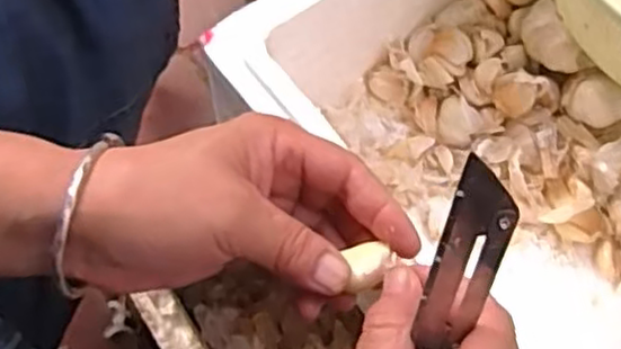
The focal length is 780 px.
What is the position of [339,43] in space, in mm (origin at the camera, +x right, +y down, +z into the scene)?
(19, -87, 507)

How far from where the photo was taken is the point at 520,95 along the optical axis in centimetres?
53.7

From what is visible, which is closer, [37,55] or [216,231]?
[216,231]

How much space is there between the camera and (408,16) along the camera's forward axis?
55.4 centimetres

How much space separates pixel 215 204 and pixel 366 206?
64 millimetres

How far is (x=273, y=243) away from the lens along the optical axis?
30.3 centimetres

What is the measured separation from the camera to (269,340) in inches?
27.72

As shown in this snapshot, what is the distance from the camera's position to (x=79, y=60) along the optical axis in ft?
1.884

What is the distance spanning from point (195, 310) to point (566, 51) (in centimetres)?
40.1

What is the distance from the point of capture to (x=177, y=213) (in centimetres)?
29.1

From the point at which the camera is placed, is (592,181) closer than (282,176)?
No

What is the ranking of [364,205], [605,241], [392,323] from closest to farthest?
1. [392,323]
2. [364,205]
3. [605,241]

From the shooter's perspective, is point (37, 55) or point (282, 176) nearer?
point (282, 176)

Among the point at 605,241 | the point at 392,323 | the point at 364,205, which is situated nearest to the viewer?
the point at 392,323

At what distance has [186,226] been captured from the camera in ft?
0.957

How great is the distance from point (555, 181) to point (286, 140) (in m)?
0.283

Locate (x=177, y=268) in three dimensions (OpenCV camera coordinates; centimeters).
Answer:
(-5.0, 3.5, 30.7)

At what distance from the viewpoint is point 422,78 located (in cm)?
56.5

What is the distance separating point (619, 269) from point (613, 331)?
0.042m

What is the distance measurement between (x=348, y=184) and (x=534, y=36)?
27.2cm

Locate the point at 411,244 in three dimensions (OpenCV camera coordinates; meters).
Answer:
(0.041, 0.028, 0.317)

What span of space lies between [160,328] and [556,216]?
279 mm

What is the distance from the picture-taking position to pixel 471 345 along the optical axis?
0.278 meters
